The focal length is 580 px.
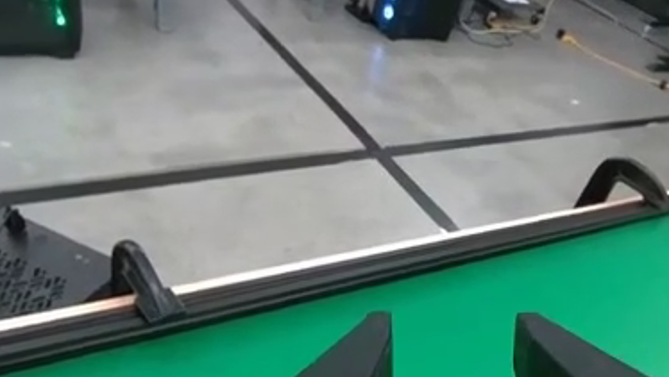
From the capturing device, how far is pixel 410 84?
2.925 m

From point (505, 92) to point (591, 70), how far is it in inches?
38.43

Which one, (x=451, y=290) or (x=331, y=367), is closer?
(x=331, y=367)

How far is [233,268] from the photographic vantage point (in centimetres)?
164.2

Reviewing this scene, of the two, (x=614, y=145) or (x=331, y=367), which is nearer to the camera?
(x=331, y=367)

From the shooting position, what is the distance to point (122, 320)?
38.5 centimetres

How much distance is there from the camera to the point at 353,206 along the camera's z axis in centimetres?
199.1

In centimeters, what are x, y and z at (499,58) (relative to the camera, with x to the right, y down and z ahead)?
(101.7, -79.7, 352.9)

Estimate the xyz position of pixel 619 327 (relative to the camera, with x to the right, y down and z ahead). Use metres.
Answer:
(0.262, 0.128, 0.498)

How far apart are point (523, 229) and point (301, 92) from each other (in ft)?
6.974

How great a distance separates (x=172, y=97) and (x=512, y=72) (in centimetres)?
197.9

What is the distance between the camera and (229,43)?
287.6 cm

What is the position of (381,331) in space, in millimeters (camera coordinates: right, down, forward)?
(8, 24, 94)

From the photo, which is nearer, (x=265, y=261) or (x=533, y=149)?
(x=265, y=261)

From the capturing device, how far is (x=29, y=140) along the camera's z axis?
1975 mm

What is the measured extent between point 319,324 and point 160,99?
2.061 meters

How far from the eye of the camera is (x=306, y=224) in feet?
6.109

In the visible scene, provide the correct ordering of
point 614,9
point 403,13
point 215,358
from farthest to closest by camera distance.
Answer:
point 614,9
point 403,13
point 215,358

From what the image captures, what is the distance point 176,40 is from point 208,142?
0.853 meters

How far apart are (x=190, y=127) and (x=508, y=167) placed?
129.5 centimetres

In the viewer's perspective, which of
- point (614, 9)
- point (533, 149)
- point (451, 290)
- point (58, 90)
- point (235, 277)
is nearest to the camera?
point (235, 277)

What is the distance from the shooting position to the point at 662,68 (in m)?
4.067

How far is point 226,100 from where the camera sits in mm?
2428
